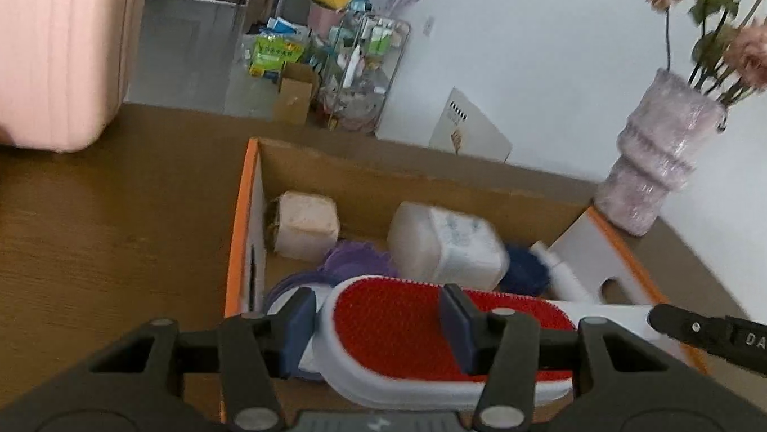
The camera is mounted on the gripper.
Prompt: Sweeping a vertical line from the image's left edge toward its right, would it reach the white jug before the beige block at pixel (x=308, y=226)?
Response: No

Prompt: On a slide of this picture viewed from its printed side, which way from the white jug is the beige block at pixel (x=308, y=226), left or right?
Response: Left

